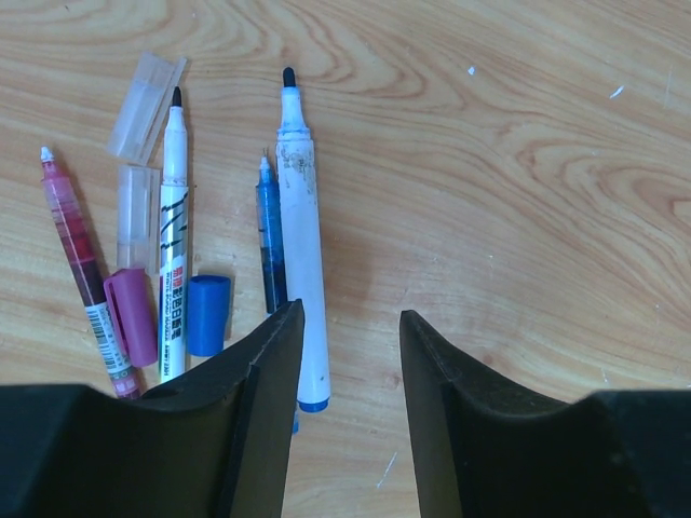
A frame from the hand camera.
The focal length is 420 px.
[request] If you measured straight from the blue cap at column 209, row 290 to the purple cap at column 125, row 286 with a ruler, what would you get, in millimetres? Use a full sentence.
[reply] The vector from the blue cap at column 209, row 290 to the purple cap at column 125, row 286 has a length of 34 millimetres.
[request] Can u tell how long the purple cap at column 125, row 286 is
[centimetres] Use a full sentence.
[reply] At full length, the purple cap at column 125, row 286 measures close to 4.1 centimetres.
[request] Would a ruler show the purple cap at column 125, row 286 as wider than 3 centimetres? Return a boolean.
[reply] False
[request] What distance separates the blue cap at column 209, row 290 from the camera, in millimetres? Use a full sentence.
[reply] Seen from the camera, the blue cap at column 209, row 290 lies at a depth of 166 millimetres.
